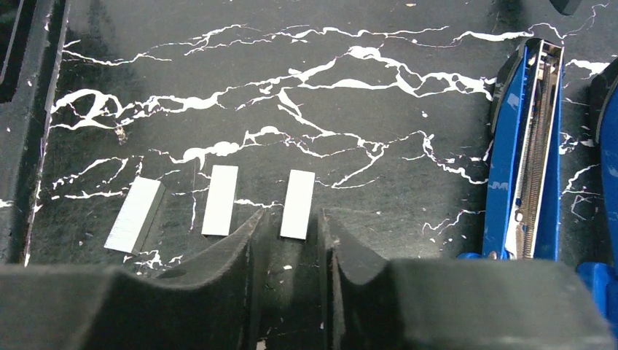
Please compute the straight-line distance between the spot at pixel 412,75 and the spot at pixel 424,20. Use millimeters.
54 mm or so.

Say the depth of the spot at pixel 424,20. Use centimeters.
Somewhere near 22.2 cm.

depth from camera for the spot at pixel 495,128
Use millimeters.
Maybe 178 mm.

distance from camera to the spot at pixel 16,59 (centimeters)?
It's 18.5 cm away.

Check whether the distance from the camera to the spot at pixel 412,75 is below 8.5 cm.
No

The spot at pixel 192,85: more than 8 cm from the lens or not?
Yes

